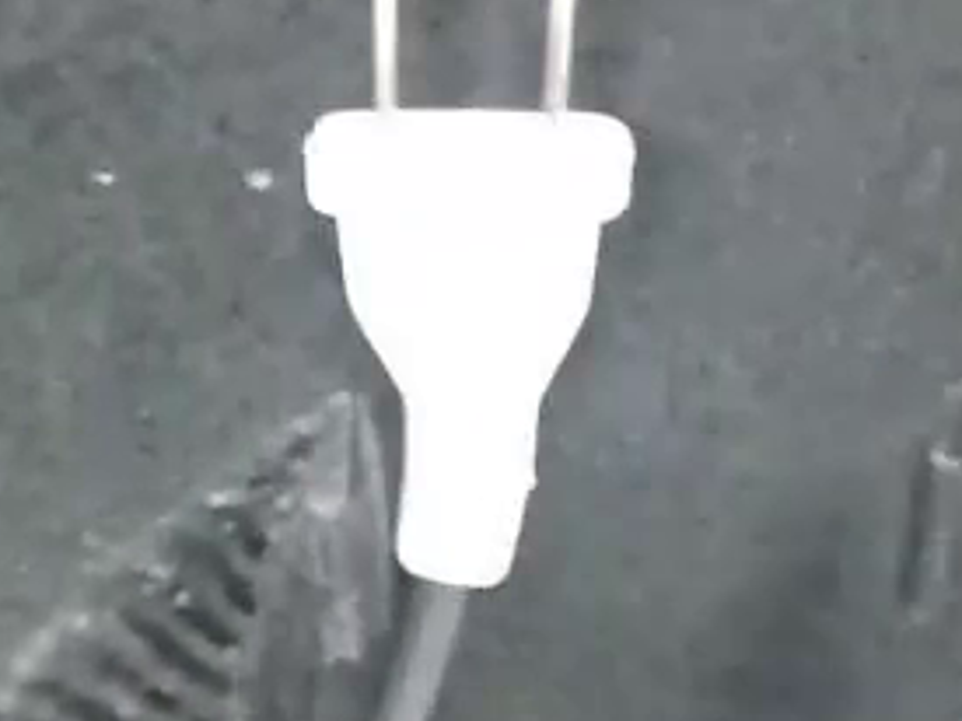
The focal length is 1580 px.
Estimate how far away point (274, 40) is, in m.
0.126
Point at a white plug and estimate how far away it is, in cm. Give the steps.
Position in the image: (474, 211)
Edges: (313, 201), (589, 290)
Apparent span = sqrt((589 - 313)^2 + (290 - 201)^2) = 290 px
Real span ≈ 2.3 cm
Depth = focal length * real span / apparent span = 1580 * 2.3 / 290 = 12.5 cm
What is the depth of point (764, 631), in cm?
14.4
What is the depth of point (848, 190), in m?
0.136
